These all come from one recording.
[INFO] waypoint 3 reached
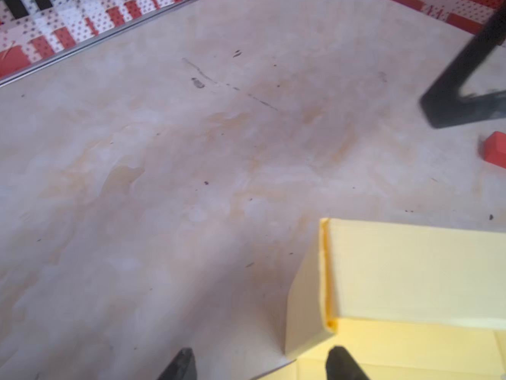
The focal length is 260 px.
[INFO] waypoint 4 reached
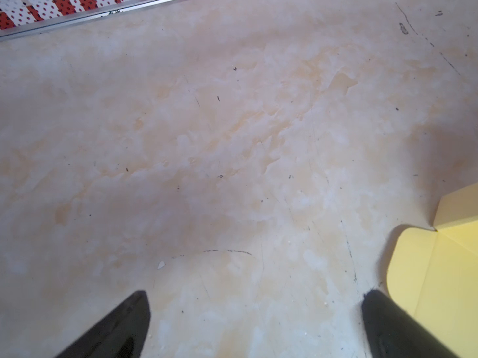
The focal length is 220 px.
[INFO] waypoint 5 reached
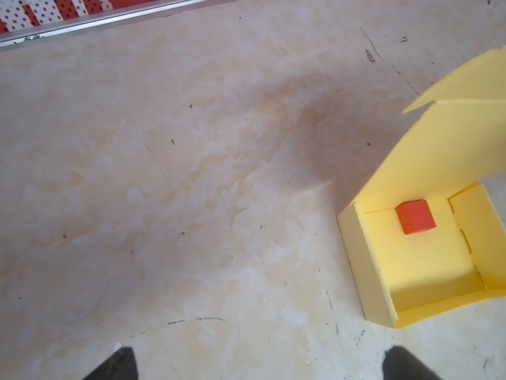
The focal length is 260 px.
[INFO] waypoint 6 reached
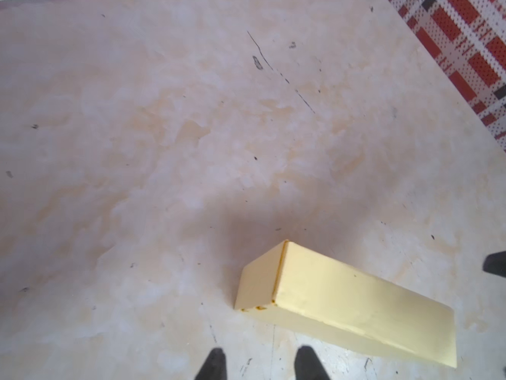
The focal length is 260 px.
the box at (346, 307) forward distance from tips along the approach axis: 6.6 centimetres.
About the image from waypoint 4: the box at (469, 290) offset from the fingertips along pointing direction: 8.9 centimetres.
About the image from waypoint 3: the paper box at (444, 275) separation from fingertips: 7.4 centimetres.
